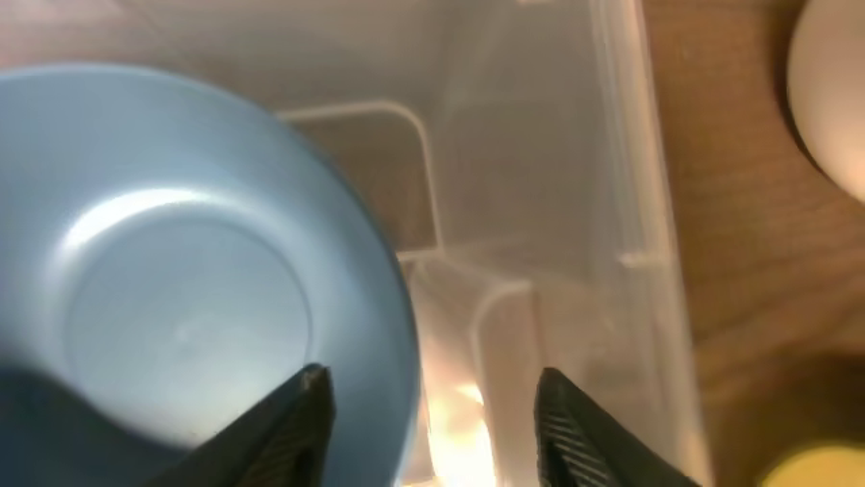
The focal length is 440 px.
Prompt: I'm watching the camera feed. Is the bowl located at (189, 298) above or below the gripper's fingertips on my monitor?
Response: Above

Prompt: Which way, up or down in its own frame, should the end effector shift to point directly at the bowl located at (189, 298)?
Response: Down

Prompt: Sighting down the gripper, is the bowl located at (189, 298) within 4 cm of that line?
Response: No

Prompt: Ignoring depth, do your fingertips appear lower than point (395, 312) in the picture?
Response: Yes

